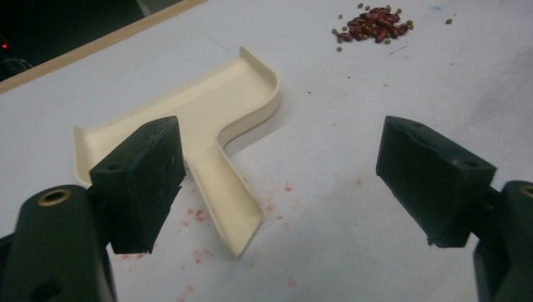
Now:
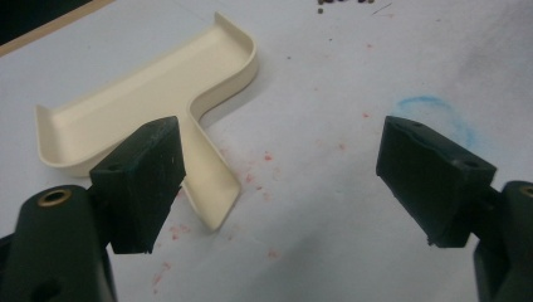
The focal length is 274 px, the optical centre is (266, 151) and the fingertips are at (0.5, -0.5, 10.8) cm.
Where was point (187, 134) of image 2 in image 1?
[212, 160]
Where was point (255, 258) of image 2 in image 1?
[275, 287]
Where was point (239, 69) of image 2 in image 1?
[264, 102]
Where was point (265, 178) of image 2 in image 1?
[286, 208]
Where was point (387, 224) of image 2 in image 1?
[403, 260]
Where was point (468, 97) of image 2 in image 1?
[480, 140]
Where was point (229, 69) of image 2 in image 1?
[254, 101]
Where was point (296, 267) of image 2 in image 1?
[314, 298]
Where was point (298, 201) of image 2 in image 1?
[317, 233]
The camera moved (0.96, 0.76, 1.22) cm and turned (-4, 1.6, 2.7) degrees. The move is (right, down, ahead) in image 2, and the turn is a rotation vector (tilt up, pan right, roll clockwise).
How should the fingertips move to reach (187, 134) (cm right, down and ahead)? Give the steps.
Match in image 1: (212, 160)
Lens distortion: small
Without the rotation = (212, 160) rotated by (4, -1.6, -2.7) degrees = (204, 144)
Disparity in x = 204 − 187 = 17 px
Pixels from centre = 204 − 266 = -62 px
Depth = (focal length × move right − pixels from centre × move ahead) ÷ disparity = (274 × 0.96 − (-62) × 1.22) ÷ 17 = (263.04 − (-75.64)) ÷ 17 = 338.68 ÷ 17 = 19.9 cm
Right of the camera = (x − centre x) × depth ÷ focal length = (187 − 266) × 19.9 ÷ 274 = -5.7 cm
Down from the camera = (y − centre y) × depth ÷ focal length = (134 − 151) × 19.9 ÷ 274 = -1.2 cm
Offset = (right, down, depth) − fingertips = (-5.7, -1.2, 19.9) − (0.5, -0.5, 10.8) = (-6.2, -0.7, 9.1) cm
Is that point where the fingertips would close? no
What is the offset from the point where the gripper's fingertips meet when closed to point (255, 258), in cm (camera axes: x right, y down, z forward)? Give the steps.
Match in image 1: (275, 287)
Lens distortion: small
Without the rotation = (275, 287) rotated by (4, -1.6, -2.7) degrees = (273, 263)
Disparity in x = 273 − 255 = 18 px
Pixels from centre = 273 − 266 = 7 px
Depth = (focal length × move right − pixels from centre × move ahead) ÷ disparity = (274 × 0.96 − 7 × 1.22) ÷ 18 = (263.04 − 8.54) ÷ 18 = 254.5 ÷ 18 = 14.1 cm
Right of the camera = (x − centre x) × depth ÷ focal length = (255 − 266) × 14.1 ÷ 274 = -0.6 cm
Down from the camera = (y − centre y) × depth ÷ focal length = (258 − 151) × 14.1 ÷ 274 = 5.5 cm
Offset = (right, down, depth) − fingertips = (-0.6, 5.5, 14.1) − (0.5, -0.5, 10.8) = (-1.1, 6.0, 3.3) cm
Is that point where the fingertips would close? no
